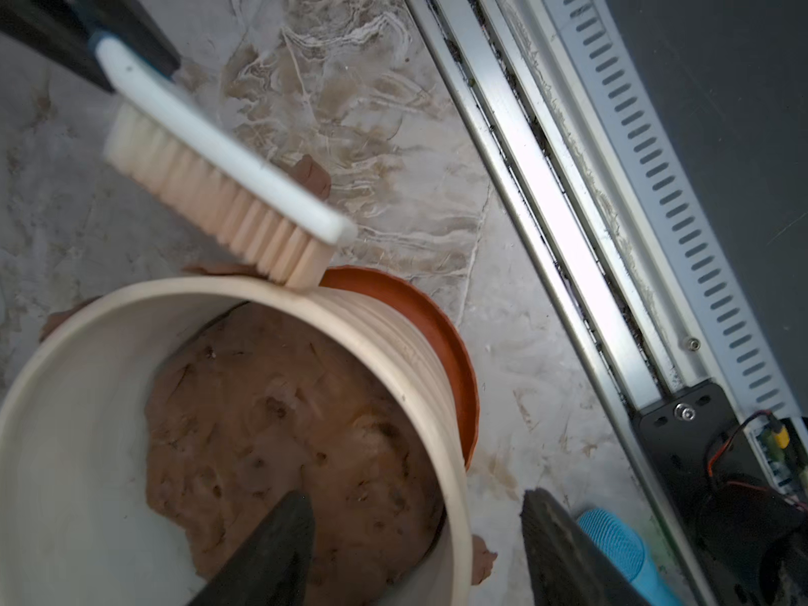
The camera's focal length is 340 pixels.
1. How far sideways must you move the gripper to be aligned with the scrub brush located at (168,148)?
8.1 cm left, approximately.
2. How much should the hand move up or down, in its own frame, to line up with the scrub brush located at (168,148)?
Roughly 8.4 cm up.
3. What's the forward offset of the scrub brush located at (168,148) from the fingertips along the tool axis?
The scrub brush located at (168,148) is 5.8 cm ahead.
